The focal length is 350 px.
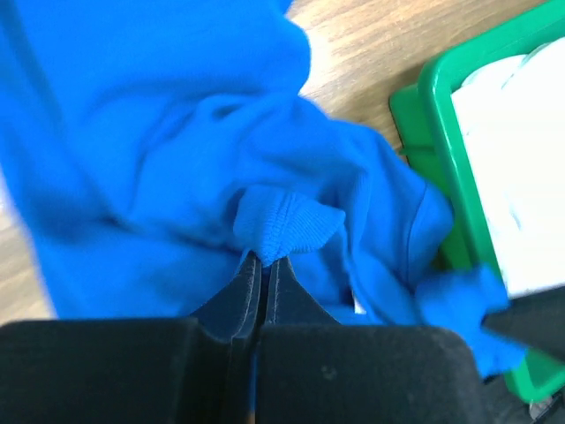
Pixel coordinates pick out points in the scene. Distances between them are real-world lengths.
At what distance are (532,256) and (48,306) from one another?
339 mm

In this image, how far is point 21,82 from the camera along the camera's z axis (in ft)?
0.53

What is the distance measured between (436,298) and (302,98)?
13.1 centimetres

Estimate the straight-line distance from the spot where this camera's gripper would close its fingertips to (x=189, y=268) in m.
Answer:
0.05

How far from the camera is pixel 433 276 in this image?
200mm

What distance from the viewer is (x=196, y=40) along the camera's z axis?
169 mm

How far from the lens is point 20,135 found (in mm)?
166

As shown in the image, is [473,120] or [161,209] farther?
[473,120]

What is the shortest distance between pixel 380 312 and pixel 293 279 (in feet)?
0.34

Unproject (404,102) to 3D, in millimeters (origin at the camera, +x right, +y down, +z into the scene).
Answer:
(75, -72, 216)

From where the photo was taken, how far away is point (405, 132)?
23.1 centimetres

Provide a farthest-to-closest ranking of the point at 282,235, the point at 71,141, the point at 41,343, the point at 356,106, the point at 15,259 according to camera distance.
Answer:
1. the point at 356,106
2. the point at 15,259
3. the point at 71,141
4. the point at 282,235
5. the point at 41,343

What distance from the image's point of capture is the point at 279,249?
0.452 ft

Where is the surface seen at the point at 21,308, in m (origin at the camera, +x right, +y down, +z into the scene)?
(-0.147, 0.052, 0.191)

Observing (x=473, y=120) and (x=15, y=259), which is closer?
(x=15, y=259)

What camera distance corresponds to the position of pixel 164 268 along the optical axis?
0.18 meters

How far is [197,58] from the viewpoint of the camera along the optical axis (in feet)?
0.56

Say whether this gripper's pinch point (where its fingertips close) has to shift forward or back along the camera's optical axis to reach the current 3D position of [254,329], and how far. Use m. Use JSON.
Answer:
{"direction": "back", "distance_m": 0.075}

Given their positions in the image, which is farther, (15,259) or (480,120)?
(480,120)

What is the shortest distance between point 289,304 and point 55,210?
0.15 meters

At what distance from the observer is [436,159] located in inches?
8.33

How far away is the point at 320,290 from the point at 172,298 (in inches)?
3.14

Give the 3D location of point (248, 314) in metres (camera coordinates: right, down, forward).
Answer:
(-0.009, 0.023, 0.082)

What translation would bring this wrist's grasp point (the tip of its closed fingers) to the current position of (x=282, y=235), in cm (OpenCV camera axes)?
(0.5, -1.1, -0.6)

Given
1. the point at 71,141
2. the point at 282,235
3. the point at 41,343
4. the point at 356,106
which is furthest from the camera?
the point at 356,106

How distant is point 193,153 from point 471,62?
0.493ft

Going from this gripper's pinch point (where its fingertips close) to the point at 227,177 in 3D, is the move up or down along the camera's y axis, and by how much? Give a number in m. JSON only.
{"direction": "up", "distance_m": 0.039}
